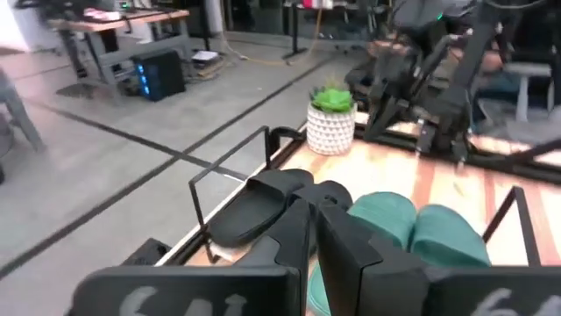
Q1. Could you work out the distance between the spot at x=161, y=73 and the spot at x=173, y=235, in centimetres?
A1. 212.8

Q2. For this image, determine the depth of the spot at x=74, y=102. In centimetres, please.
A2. 317.4

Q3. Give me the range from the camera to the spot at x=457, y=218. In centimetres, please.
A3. 45.9

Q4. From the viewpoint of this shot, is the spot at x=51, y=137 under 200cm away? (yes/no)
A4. No.

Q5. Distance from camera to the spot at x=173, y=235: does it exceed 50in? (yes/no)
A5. Yes.

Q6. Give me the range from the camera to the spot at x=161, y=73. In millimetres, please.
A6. 3074

